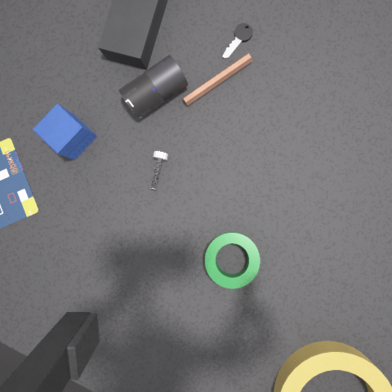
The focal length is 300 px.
Can you tell how far the cube located at (64, 132) is from the camera, in cm? Just the number. 29.3
depth of the card located at (1, 185)
Give it in cm. Just the number. 33.3
For this image, determine the depth of the key located at (239, 39). Give it in cm. Just the number. 31.2
Guess how far the block located at (131, 31) is from the lens. Give it in cm. Just the number. 30.5
how far is it the key located at (239, 39) to the bolt located at (158, 166)
Give it in cm. Just the number. 15.9
